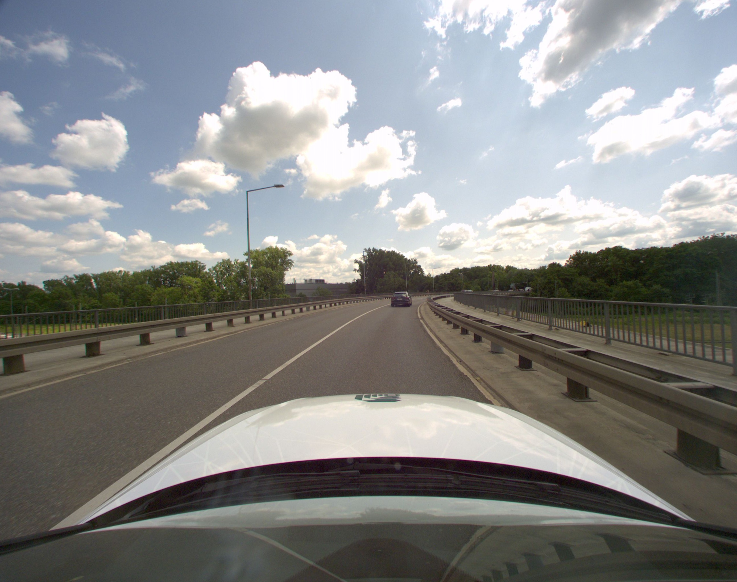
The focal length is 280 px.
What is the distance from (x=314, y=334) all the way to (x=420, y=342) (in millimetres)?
3813

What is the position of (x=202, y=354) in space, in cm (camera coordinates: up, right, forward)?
(-160, -427, 690)

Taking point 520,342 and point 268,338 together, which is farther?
point 268,338

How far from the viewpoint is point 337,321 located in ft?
46.8

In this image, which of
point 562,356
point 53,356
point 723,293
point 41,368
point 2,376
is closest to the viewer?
point 562,356

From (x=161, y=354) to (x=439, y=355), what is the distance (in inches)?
269

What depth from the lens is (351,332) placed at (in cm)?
1013

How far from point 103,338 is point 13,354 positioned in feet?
4.92

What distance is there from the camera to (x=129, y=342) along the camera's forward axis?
27.7 ft

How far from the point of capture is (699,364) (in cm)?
458

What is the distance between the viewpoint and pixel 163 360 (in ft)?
20.8

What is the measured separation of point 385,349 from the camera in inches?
288

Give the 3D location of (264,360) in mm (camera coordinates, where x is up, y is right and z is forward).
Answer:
(-1570, -2446, 6189)

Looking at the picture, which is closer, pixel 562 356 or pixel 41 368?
pixel 562 356

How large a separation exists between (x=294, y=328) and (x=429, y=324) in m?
5.70

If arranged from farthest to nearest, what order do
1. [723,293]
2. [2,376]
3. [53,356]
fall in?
[723,293] → [53,356] → [2,376]

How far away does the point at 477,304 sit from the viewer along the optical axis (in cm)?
1746

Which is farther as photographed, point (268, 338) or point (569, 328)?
point (268, 338)

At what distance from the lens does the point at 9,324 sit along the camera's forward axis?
698 centimetres

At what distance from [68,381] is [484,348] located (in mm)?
8115

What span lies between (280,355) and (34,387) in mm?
3908

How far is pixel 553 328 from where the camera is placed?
889cm

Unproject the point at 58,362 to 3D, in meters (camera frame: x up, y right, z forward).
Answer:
(-1.53, -6.73, 5.88)
